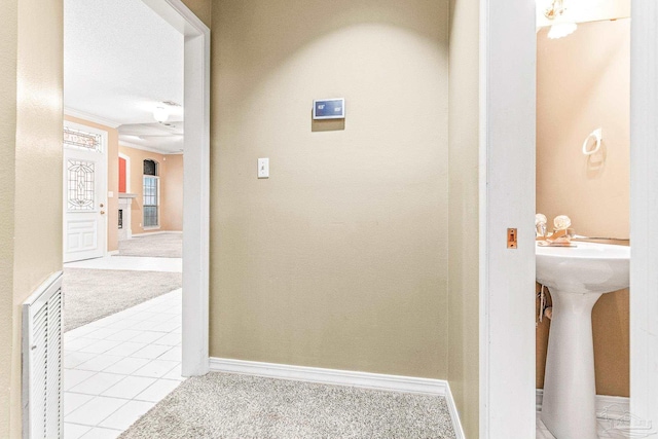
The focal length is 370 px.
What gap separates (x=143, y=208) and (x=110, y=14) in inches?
346

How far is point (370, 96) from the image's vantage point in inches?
76.4

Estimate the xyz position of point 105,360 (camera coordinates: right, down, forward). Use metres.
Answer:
(-1.41, 0.89, 2.34)

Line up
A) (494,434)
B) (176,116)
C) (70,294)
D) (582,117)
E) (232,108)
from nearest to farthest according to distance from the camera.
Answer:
1. (494,434)
2. (582,117)
3. (232,108)
4. (70,294)
5. (176,116)

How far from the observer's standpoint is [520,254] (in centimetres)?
109

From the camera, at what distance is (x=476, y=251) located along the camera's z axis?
123 cm

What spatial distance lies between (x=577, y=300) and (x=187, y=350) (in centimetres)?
192

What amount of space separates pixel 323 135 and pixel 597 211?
1.37 meters

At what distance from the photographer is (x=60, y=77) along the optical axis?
1243 mm

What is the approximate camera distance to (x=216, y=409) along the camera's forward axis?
173 cm

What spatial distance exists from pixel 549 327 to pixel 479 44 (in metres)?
1.34

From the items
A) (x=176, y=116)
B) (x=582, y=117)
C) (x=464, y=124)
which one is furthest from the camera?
(x=176, y=116)

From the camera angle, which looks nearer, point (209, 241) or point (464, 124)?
point (464, 124)

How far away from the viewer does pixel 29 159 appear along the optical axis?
1.02m

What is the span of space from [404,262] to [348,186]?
496mm

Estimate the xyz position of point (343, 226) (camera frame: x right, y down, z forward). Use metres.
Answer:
(0.08, 0.04, 1.98)

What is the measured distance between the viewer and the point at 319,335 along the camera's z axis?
6.62ft

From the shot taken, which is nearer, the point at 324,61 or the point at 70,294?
the point at 324,61

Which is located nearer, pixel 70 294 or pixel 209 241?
pixel 209 241

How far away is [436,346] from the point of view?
1.90 metres

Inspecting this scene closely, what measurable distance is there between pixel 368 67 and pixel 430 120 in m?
0.43

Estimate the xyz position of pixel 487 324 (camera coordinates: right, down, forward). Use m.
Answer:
(0.48, 0.31, 1.11)

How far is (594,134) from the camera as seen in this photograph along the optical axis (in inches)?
67.6
